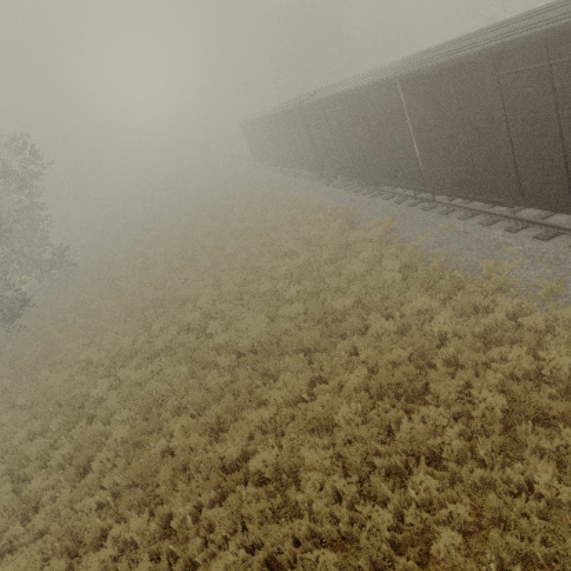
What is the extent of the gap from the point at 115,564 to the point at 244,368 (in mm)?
5125

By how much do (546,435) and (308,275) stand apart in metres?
9.07

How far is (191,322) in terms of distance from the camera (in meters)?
15.9

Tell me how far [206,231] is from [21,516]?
814 inches

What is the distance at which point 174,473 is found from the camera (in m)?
8.97

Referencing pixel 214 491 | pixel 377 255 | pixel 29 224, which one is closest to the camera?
pixel 214 491

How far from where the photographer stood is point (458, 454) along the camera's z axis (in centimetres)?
743

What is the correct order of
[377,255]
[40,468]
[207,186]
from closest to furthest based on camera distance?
[40,468] → [377,255] → [207,186]

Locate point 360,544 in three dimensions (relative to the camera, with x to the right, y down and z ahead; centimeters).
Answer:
(99, 352, 630)

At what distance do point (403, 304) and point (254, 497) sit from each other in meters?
6.48

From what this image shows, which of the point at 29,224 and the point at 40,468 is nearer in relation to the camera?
the point at 40,468

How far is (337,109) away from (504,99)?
9.08 metres

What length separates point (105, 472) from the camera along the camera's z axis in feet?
33.2

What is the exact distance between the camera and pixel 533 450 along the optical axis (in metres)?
7.11

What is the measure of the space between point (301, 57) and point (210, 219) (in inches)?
984

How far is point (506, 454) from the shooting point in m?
7.40

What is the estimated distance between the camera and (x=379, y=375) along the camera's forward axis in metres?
9.06

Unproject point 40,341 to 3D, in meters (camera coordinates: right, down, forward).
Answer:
(-11.57, 2.61, 19.91)

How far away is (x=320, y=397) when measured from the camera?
9.14 meters

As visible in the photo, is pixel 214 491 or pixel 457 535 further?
pixel 214 491

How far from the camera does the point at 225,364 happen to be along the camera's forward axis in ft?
40.1
